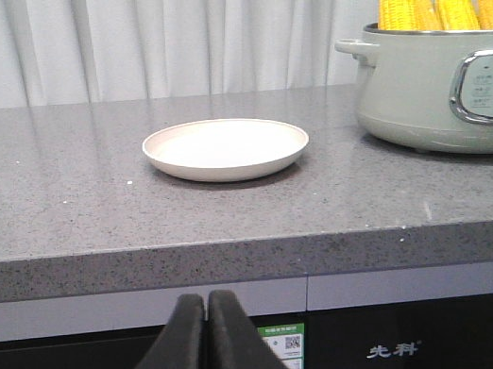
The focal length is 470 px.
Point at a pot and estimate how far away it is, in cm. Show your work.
Location: (437, 90)
Opposite edges: (423, 149), (428, 31)
Span in the image = sqrt((428 - 423)^2 + (149 - 31)^2) = 118 px
Real span ≈ 12.4 cm
Distance from the camera = focal length * real span / span in the image = 470 * 12.4 / 118 = 49.4 cm
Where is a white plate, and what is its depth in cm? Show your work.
Location: (234, 148)
Opposite edges: (143, 150), (302, 150)
Span in the image = 302 - 143 = 159 px
Real span ≈ 18.7 cm
Distance from the camera = focal length * real span / span in the image = 470 * 18.7 / 159 = 55.3 cm
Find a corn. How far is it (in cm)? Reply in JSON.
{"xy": [454, 16], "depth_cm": 60.6}
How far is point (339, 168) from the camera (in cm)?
52.5
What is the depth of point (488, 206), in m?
0.416
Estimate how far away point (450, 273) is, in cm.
42.4
